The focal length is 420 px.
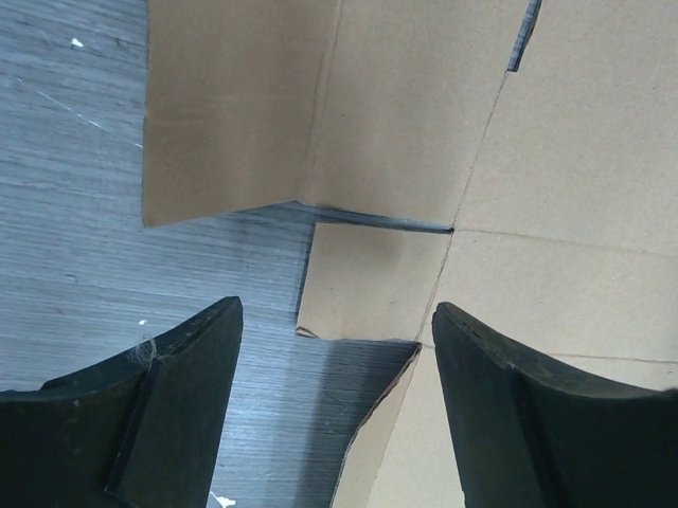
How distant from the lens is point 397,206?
163 millimetres

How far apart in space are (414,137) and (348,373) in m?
0.11

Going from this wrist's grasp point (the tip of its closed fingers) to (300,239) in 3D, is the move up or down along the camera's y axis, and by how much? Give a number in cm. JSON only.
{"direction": "up", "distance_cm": 2.3}

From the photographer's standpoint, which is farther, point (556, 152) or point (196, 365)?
point (556, 152)

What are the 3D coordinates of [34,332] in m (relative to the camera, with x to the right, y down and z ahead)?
(-0.121, 0.031, 0.164)

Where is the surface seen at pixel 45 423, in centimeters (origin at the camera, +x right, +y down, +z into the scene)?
(-3.7, 2.1, 5.1)

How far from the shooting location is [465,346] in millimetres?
110

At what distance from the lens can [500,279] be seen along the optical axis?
0.19 m

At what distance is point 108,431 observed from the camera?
65 mm

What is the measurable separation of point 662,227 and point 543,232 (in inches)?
2.35

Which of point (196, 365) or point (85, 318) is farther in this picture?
point (85, 318)

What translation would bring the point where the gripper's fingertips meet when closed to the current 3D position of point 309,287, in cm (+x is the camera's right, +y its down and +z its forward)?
(-1.0, -0.4, 2.4)

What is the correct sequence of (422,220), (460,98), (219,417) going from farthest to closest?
(422,220)
(460,98)
(219,417)

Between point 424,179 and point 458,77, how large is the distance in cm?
3.7

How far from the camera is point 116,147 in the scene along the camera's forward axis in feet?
0.45

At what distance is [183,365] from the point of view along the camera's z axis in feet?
0.31

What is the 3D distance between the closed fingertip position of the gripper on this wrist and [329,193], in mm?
41

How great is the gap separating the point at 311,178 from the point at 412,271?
0.06m

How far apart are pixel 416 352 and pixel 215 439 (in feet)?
0.35

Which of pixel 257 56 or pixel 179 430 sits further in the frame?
pixel 257 56

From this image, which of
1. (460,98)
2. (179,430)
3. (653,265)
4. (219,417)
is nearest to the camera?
(179,430)

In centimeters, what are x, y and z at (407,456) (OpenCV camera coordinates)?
(3.9, 11.4, 23.5)

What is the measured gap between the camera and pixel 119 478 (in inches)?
2.75

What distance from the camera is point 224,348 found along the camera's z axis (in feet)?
0.42

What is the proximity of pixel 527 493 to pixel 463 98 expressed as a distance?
0.402ft

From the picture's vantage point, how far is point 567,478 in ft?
0.21

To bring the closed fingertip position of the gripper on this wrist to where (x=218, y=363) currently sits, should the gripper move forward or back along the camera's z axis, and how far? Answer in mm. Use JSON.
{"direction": "back", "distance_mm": 28}
